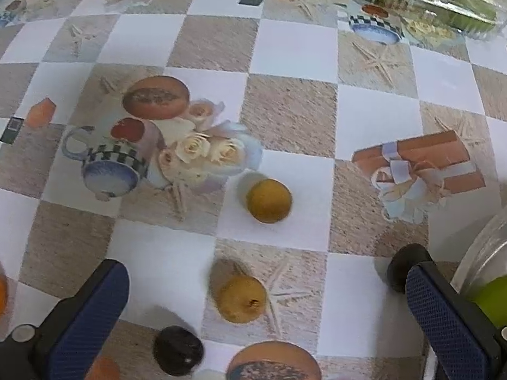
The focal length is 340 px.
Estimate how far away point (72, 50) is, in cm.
25.8
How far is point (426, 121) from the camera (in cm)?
23.1
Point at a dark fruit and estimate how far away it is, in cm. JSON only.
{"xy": [178, 349], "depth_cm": 14.7}
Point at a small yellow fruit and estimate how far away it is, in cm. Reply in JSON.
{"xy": [269, 199], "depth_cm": 18.4}
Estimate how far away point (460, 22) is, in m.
0.265
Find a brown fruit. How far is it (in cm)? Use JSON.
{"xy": [242, 300], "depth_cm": 15.8}
